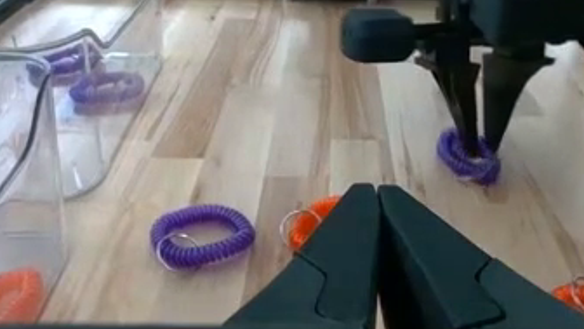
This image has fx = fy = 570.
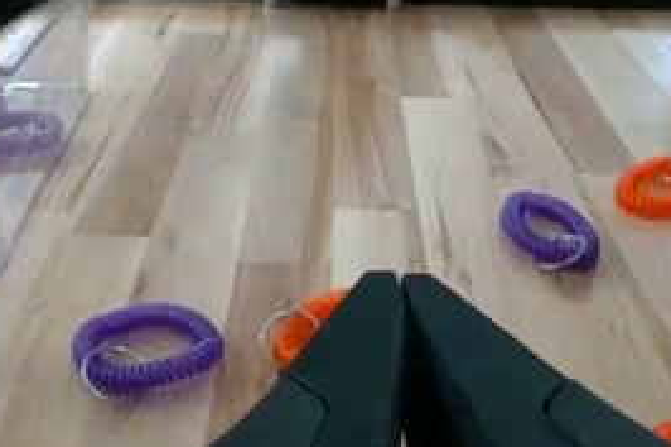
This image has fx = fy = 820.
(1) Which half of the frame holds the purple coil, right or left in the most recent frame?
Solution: Left
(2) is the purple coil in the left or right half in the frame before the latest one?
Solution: Right
